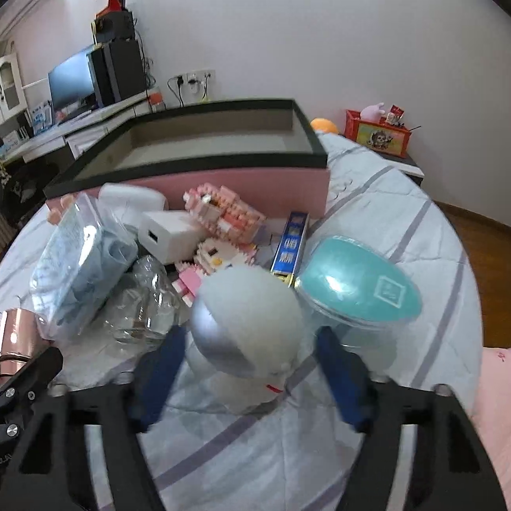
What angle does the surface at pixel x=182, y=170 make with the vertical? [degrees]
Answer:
~13 deg.
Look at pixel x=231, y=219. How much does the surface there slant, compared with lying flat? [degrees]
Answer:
~36 deg.
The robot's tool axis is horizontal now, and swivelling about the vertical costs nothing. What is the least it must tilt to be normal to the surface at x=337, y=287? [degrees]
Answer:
~79 deg.
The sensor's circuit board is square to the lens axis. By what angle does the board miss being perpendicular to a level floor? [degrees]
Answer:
~48 deg.
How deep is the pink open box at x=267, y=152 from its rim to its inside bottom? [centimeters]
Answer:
~5.3 cm.
